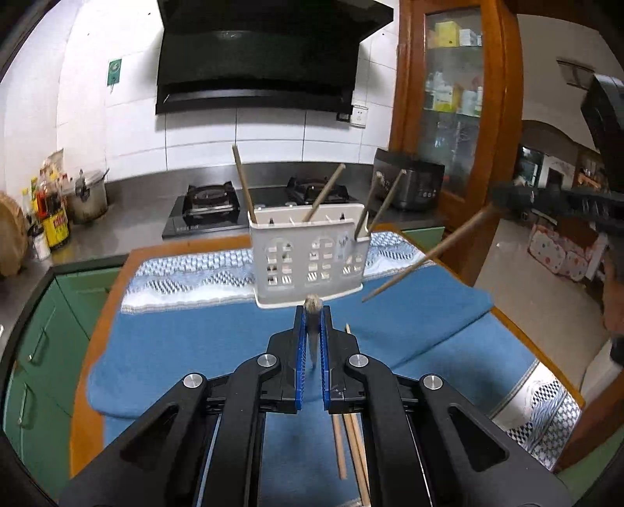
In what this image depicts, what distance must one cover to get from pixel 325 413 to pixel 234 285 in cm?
27.2

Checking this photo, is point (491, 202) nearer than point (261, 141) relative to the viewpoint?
Yes

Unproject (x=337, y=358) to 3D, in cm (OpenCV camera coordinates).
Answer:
(0.8, 3.9, 8.2)

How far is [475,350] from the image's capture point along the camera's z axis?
31.0 centimetres

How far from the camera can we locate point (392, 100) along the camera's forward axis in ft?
3.685

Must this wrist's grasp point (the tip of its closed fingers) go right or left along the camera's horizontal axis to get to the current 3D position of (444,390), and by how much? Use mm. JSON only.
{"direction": "right", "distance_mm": 42}

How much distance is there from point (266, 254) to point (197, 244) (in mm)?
330

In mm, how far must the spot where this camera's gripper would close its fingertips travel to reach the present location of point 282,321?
237

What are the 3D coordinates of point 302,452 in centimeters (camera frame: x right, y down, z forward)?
(-1.2, 21.1, 18.8)

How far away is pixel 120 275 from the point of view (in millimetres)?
411

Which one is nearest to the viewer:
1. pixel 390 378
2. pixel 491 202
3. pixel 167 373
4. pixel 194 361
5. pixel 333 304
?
pixel 390 378

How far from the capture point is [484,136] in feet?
2.388

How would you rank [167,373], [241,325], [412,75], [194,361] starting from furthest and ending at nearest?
[412,75] → [241,325] → [194,361] → [167,373]

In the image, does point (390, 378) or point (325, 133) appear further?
point (325, 133)

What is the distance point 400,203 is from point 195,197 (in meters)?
0.796

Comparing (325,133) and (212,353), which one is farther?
(325,133)

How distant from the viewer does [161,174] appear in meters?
0.880

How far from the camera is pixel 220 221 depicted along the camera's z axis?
2.344 feet

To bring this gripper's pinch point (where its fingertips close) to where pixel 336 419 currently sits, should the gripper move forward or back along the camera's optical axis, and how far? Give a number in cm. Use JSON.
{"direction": "forward", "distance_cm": 8.8}

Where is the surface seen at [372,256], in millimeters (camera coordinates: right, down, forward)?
(131, 10, 535)

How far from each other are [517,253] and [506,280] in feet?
3.761

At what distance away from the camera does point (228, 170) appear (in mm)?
1003

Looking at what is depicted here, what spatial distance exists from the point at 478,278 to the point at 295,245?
4.148 feet

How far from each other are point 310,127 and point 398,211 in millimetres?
586

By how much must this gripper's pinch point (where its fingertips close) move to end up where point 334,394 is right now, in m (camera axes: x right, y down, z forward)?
(0.006, 0.011, -0.064)

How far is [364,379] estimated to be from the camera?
0.071 m

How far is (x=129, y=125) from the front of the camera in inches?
28.20
